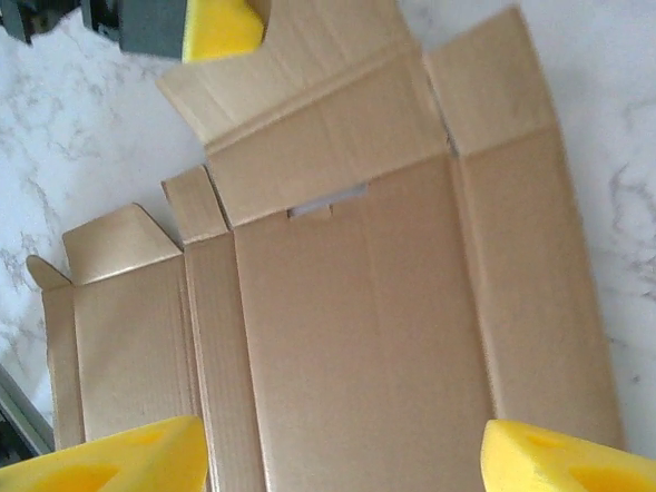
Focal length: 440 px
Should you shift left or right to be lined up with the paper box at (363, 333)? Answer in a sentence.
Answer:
For alignment with the paper box at (363, 333), the direction of travel is right.
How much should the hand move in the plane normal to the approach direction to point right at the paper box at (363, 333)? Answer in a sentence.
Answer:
To line the gripper up with the paper box at (363, 333) in its own frame, it should move 1.0 centimeters to the right and 6.4 centimeters down.
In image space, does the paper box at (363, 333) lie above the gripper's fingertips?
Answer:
Yes.
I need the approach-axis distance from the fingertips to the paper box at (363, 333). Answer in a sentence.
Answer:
The approach depth from the fingertips to the paper box at (363, 333) is about 14.1 centimeters.
